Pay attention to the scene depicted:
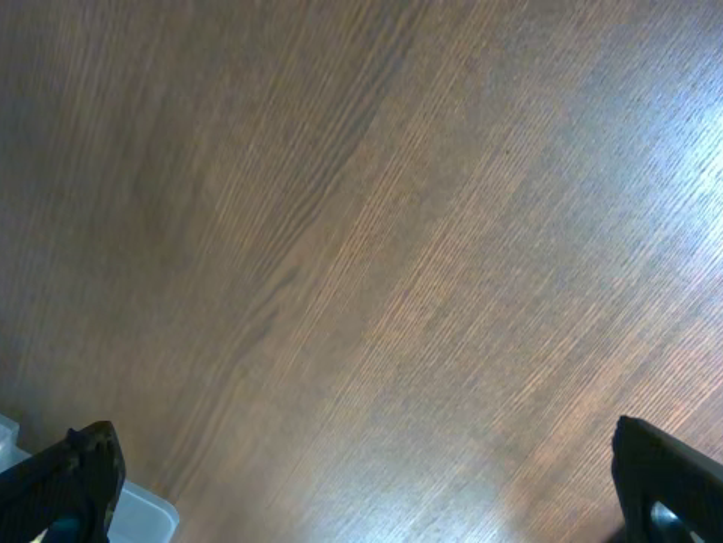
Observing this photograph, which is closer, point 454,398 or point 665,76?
point 665,76

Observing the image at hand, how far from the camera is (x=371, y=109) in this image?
12.01 inches

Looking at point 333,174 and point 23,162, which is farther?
point 23,162

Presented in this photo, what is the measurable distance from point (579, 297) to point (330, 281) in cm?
16.7

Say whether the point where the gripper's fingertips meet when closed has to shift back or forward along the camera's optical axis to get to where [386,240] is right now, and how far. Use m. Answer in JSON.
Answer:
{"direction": "forward", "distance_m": 0.235}

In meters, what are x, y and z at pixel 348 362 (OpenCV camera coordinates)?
(-0.010, 0.068, 0.365)

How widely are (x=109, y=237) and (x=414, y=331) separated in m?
0.238

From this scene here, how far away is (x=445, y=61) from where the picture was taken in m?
0.289

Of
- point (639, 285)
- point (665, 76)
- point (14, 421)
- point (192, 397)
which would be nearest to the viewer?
point (665, 76)

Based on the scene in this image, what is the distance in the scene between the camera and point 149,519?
442 millimetres

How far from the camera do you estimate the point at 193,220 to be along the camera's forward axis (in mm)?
348

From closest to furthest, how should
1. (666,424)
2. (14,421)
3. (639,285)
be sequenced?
(639,285)
(666,424)
(14,421)

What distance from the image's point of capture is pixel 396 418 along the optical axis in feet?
1.226

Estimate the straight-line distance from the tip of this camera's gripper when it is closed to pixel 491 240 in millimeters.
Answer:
246

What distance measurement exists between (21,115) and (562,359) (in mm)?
419

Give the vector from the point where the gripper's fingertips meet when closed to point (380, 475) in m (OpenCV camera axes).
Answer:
(0.016, 0.130, 0.298)

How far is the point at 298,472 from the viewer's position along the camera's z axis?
1.331 ft

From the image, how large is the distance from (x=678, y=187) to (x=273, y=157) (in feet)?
0.825

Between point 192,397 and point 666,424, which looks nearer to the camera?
point 666,424

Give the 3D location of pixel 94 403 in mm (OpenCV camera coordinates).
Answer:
(-232, 114, 418)

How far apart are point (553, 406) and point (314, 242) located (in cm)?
20.6

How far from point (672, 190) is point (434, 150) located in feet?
0.473

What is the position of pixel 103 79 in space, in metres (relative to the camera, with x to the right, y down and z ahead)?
(-0.175, -0.130, 0.326)

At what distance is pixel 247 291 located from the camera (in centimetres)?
35.9

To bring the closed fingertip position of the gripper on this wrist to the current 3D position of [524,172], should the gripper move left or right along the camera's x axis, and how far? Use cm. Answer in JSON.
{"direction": "right", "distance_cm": 10.2}

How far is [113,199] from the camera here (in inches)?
13.88

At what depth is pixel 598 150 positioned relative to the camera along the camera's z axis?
0.292 meters
